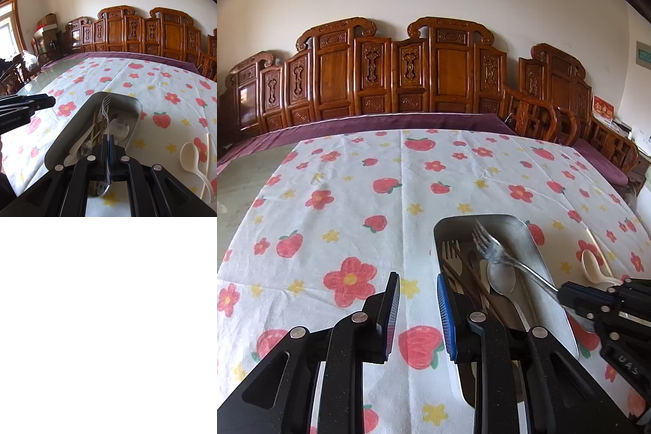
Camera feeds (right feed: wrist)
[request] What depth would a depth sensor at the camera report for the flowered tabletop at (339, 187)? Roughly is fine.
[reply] 36 centimetres
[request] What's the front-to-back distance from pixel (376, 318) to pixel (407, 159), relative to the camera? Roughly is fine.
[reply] 37 centimetres
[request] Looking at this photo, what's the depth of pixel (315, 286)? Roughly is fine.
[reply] 22 centimetres
